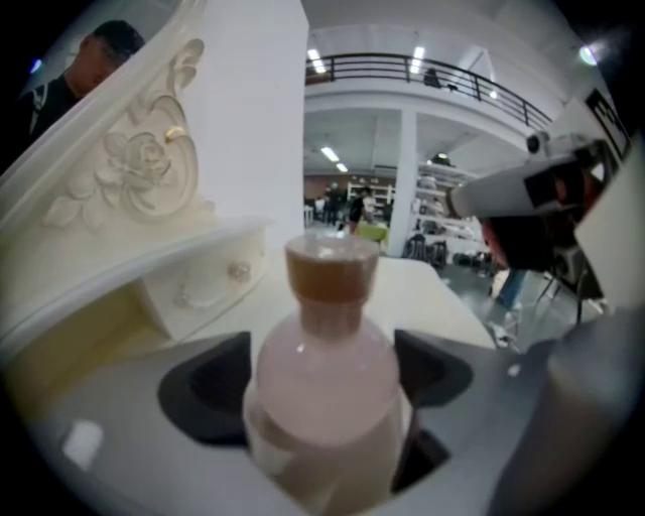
| depth reading for the surface at column 195, row 262 | 0.1 m |
| the surface at column 352, row 191 to the surface at column 376, row 136 straight line | 2.5 m |
| depth reading for the surface at column 376, row 136 | 2.6 m |
| distance from camera to the surface at column 287, row 118 | 0.4 m |
| farther from lens, the surface at column 343, row 169 or the surface at column 441, row 162 | the surface at column 343, row 169 |
